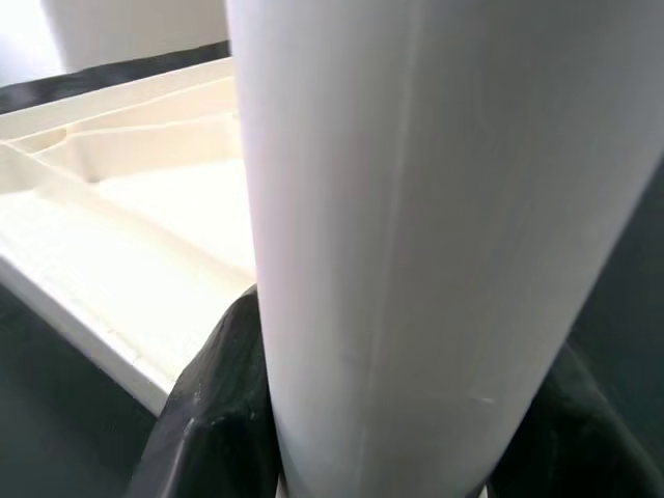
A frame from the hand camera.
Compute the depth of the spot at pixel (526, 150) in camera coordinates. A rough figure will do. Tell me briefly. About 43 mm from the camera.
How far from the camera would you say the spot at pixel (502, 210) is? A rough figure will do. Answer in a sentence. I'd estimate 46 mm.
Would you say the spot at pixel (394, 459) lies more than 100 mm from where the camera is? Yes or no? no
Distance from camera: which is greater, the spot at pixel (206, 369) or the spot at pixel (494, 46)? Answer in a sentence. The more distant is the spot at pixel (206, 369).
